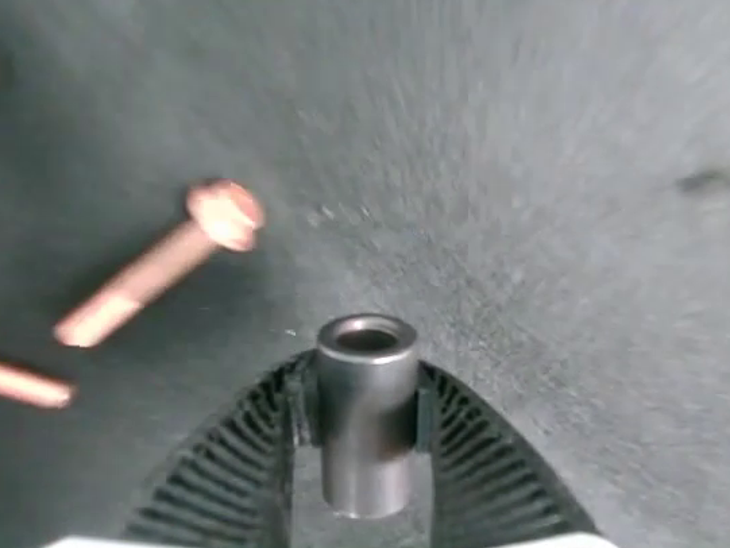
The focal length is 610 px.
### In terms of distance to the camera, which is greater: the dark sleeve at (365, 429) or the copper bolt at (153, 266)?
copper bolt

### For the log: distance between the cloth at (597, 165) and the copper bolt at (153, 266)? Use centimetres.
13.5

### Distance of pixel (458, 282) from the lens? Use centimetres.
19.1

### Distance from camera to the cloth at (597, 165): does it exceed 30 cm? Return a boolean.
False

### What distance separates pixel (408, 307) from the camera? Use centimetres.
19.5

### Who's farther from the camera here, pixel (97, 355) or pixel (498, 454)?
pixel (97, 355)

